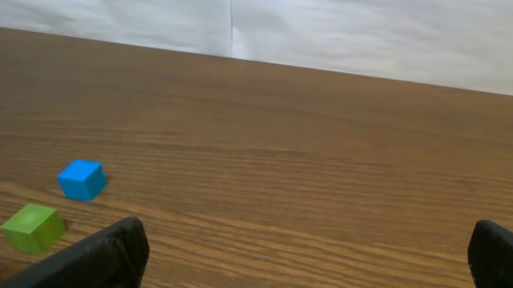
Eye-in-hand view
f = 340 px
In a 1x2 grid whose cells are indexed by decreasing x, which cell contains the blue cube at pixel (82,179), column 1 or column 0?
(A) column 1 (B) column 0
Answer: (A)
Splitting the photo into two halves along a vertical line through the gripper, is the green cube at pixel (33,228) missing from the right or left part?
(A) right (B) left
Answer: (A)
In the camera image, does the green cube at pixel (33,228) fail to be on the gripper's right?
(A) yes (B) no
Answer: (A)
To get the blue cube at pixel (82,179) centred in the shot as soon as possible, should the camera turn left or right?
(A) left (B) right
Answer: (A)
